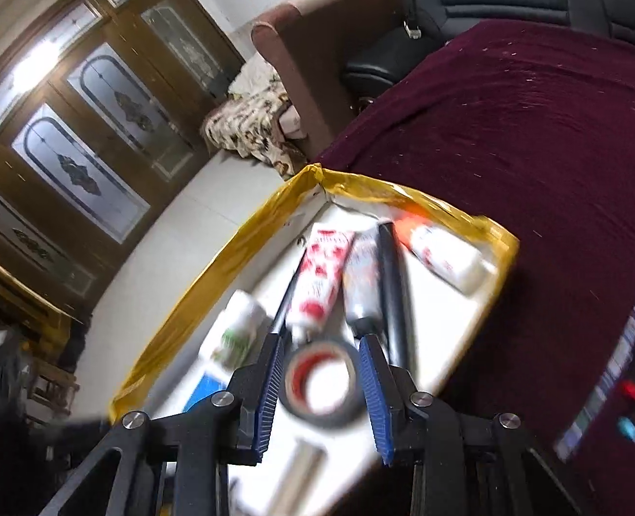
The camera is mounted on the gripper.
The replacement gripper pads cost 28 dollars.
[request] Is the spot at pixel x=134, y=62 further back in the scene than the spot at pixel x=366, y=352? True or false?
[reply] True
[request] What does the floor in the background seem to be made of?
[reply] Pale, glossy tiles
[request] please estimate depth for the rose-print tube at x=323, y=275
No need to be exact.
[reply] Roughly 8 inches.
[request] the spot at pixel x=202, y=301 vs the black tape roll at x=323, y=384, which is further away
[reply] The spot at pixel x=202, y=301 sits farther back.
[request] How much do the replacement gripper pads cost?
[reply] 28 dollars
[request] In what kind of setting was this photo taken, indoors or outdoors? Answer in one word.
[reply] Indoors
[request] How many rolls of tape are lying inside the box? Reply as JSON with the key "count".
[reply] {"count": 1}
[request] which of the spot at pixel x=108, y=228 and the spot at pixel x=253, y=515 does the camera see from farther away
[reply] The spot at pixel x=108, y=228 is further away.
